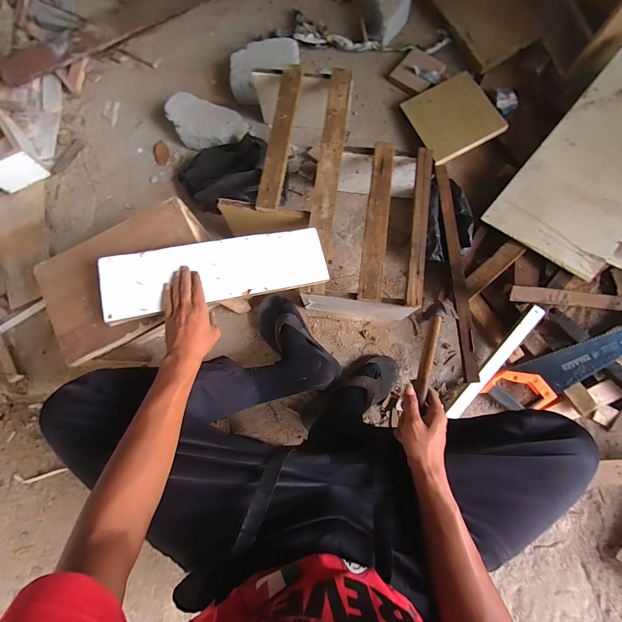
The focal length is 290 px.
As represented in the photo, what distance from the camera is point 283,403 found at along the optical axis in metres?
0.757

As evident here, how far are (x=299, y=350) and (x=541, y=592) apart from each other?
2.565 ft

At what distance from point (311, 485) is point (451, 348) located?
0.485 meters

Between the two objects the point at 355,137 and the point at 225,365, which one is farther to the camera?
the point at 355,137

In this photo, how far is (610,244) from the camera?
0.640 m

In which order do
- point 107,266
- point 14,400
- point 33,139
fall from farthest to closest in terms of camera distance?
point 33,139 > point 14,400 > point 107,266

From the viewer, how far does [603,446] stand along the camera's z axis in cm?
67.9

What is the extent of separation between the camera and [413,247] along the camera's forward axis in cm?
61.4

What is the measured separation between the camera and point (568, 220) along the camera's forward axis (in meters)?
0.660

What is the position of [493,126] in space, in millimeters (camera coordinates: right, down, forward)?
(472, -472, 755)

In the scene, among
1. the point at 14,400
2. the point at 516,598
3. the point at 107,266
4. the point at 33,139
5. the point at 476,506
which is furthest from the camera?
the point at 33,139

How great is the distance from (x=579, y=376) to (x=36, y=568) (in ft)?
4.461

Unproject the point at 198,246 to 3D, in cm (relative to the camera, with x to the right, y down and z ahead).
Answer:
(-21.3, -11.9, 56.4)

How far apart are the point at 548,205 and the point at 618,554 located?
81.8cm

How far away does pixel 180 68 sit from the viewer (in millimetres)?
941

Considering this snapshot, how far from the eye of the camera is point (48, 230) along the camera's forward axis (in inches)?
33.49

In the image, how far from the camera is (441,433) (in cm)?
42.8

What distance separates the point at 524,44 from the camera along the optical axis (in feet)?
2.685

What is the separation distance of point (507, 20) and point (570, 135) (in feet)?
1.610

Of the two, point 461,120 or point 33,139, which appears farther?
point 33,139

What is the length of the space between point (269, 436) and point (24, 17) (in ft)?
5.078

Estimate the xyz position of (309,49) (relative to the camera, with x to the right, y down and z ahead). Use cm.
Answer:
(-0.3, -79.3, 91.8)

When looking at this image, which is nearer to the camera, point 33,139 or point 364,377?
point 364,377
